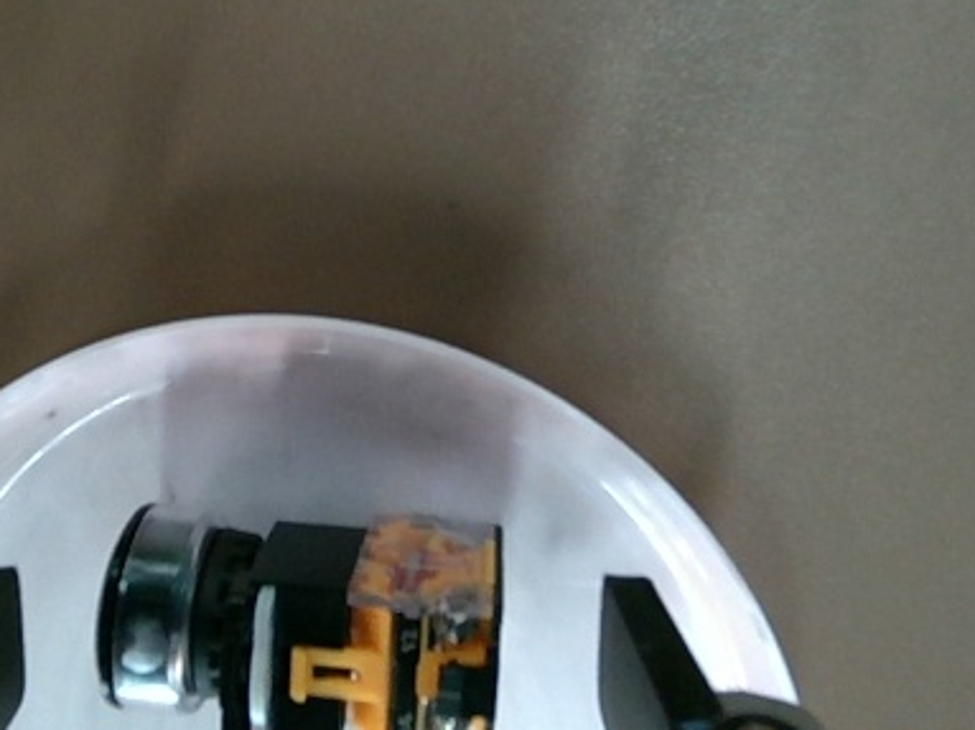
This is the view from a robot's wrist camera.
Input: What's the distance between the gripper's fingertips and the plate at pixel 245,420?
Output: 3.4 cm
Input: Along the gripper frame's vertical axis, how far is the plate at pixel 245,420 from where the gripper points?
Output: up 2.6 cm
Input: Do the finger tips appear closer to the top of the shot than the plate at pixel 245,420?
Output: no
